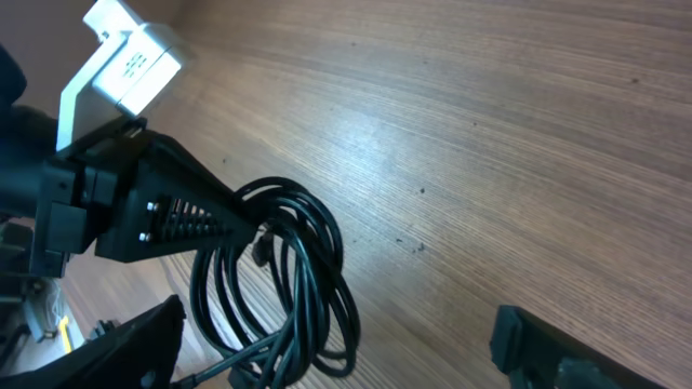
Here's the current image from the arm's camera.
distance from camera to pixel (504,277)?
Options: 59.5 in | 130.6 in | 12.3 in | 27.1 in
-> 12.3 in
Which one's further back, pixel (301,83) or pixel (389,79)?
Options: pixel (301,83) | pixel (389,79)
-> pixel (301,83)
Depth reading at pixel (318,228)?
Options: 3.5 in | 1.6 in | 7.5 in
-> 7.5 in
If I'm looking through this camera, how far away is pixel (125,123)?
Options: 8.7 in | 70.6 in | 35.1 in | 17.4 in
-> 8.7 in
